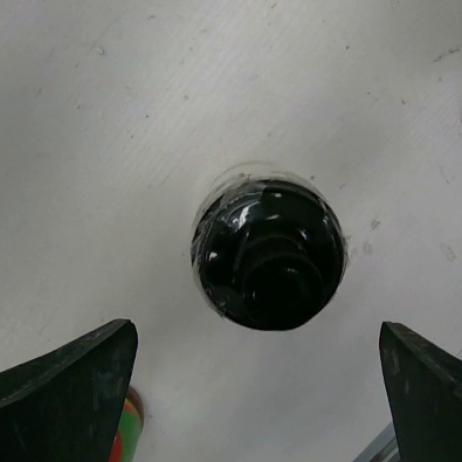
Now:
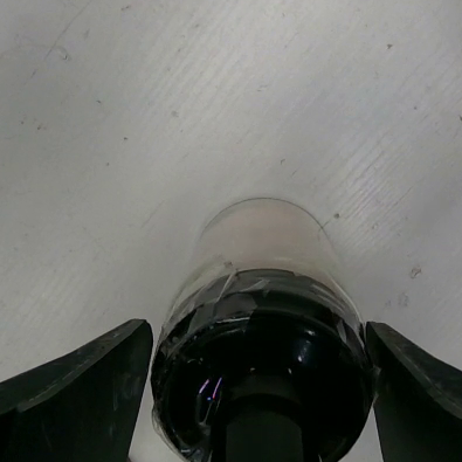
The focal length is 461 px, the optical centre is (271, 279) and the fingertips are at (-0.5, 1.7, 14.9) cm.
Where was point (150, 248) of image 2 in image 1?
[164, 206]
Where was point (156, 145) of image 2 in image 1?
[171, 121]
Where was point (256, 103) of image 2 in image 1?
[249, 88]
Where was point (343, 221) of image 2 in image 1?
[317, 182]
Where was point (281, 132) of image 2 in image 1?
[268, 111]
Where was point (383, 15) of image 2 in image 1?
[341, 25]
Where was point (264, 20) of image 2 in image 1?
[255, 27]
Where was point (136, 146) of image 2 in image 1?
[155, 122]
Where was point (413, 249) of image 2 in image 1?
[372, 205]
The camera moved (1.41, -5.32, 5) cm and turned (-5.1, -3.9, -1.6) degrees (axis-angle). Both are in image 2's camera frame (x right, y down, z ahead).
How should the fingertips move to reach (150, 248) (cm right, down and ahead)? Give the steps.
In image 1: (164, 206)
Lens distortion: small
Without the rotation = (164, 206) rotated by (5.1, 3.9, 1.6) degrees = (198, 162)
Shift in y = 162 - 248 = -86 px
Pixels from centre = 162 - 279 = -117 px
Depth = (focal length * move down - pixels from centre * move ahead) / shift = (461 * (-5.32) - (-117) * 5) / (-86) = (-2452.52 - (-585)) / (-86) = -1867.52 / (-86) = 21.7 cm
Right of the camera = (x - centre x) * depth / focal length = (150 - 271) * 21.7 / 461 = -5.7 cm
Down from the camera = (y - centre y) * depth / focal length = (248 - 279) * 21.7 / 461 = -1.5 cm
From the fingertips = (right, down, depth) - fingertips = (-5.7, -1.5, 21.7) - (-0.5, 1.7, 14.9) = (-5.2, -3.2, 6.8) cm
Between the fingers? no
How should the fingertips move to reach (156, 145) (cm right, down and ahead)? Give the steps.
In image 1: (171, 121)
Lens distortion: small
Without the rotation = (171, 121) rotated by (5.1, 3.9, 1.6) degrees = (206, 73)
Shift in y = 73 - 145 = -72 px
Pixels from centre = 73 - 279 = -206 px
Depth = (focal length * move down - pixels from centre * move ahead) / shift = (461 * (-5.32) - (-206) * 5) / (-72) = (-2452.52 - (-1030)) / (-72) = -1422.52 / (-72) = 19.8 cm
Right of the camera = (x - centre x) * depth / focal length = (156 - 271) * 19.8 / 461 = -4.9 cm
Down from the camera = (y - centre y) * depth / focal length = (145 - 279) * 19.8 / 461 = -5.8 cm
From the fingertips = (right, down, depth) - fingertips = (-4.9, -5.8, 19.8) - (-0.5, 1.7, 14.9) = (-4.4, -7.5, 4.9) cm
Between the fingers? no
